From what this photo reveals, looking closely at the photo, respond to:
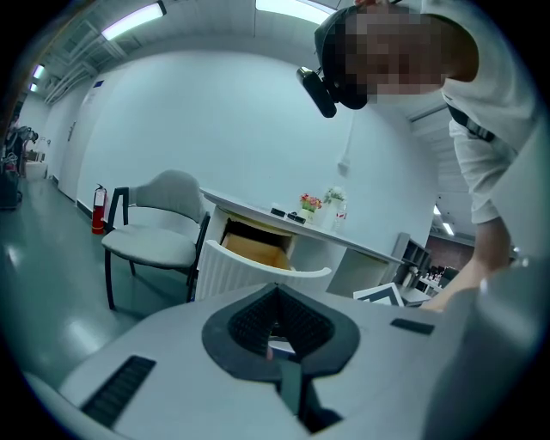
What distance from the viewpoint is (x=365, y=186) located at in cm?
103.3

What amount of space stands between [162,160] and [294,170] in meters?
1.063

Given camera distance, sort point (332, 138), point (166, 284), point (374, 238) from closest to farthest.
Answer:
point (166, 284), point (332, 138), point (374, 238)

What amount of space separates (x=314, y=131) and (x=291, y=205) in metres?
0.658

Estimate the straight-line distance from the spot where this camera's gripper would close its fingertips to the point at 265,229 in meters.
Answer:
0.310

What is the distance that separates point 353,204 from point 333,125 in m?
0.724

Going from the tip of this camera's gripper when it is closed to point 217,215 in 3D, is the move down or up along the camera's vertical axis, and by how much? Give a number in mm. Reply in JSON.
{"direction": "up", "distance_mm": 69}

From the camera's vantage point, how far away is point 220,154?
0.857 metres

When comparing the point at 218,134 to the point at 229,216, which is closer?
the point at 229,216

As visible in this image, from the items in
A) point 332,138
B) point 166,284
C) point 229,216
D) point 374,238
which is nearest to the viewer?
point 229,216

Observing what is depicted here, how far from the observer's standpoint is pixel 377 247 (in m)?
1.135

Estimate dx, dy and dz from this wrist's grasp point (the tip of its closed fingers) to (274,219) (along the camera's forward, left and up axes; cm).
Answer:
(22.3, 0.7, 5.3)

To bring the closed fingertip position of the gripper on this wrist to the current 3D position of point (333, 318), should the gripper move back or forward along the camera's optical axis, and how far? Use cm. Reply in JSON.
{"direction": "back", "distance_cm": 5.7}

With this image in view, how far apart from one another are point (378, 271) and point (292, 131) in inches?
45.15

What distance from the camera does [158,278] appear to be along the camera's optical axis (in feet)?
2.503

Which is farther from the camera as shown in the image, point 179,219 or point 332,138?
point 332,138

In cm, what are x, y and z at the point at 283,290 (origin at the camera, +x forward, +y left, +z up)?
(9.5, -0.7, -5.7)

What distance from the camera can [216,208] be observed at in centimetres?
48.8

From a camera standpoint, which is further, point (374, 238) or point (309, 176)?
point (374, 238)

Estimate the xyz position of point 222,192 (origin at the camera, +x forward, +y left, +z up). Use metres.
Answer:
(0.893, 0.379, 0.193)

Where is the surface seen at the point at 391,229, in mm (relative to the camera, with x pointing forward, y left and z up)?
(1142, -1294, -117)

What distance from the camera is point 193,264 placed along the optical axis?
0.578 meters

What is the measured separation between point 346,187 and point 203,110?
1.365 m

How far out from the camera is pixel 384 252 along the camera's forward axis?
3.808ft

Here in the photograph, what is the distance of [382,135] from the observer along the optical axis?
3.282 ft

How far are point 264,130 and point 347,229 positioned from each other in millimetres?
1078

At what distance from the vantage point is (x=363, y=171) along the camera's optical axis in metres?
1.014
